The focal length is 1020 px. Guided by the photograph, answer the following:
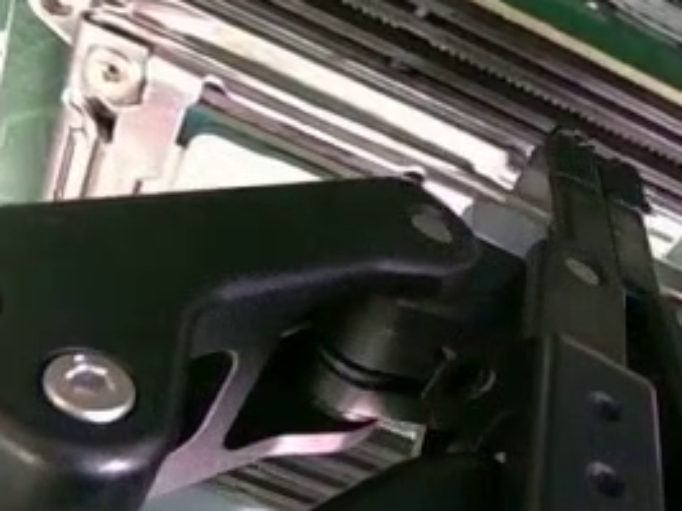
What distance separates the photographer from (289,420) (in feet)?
0.35

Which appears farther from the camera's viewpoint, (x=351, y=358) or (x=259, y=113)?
(x=259, y=113)

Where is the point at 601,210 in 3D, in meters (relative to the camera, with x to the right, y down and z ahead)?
(0.035, -0.006, 0.132)

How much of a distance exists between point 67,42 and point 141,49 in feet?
0.05

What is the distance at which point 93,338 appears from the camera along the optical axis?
0.08 meters

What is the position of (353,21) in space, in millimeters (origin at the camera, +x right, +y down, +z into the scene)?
(2, -36, 159)

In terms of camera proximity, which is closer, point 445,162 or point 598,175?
point 598,175

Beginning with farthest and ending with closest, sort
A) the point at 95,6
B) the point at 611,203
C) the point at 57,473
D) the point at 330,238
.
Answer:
the point at 95,6 → the point at 611,203 → the point at 330,238 → the point at 57,473

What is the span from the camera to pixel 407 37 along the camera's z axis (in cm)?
16.1

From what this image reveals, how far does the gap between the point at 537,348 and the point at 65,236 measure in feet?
0.14

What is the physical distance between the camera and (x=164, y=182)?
184 millimetres

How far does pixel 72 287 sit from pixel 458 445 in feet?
0.12

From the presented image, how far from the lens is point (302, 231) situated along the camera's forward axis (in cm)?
10.1

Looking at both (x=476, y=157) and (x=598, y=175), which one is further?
(x=476, y=157)

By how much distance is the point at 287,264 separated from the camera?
9.5 cm

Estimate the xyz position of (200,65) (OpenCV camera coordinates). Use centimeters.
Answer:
(-2.2, -3.1, 16.9)

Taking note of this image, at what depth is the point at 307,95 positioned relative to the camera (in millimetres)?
172

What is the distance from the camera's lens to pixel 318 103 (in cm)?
17.2

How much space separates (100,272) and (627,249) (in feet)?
0.23

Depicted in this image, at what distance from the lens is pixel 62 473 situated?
70 mm

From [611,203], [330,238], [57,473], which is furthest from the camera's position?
[611,203]

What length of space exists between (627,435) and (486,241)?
38mm
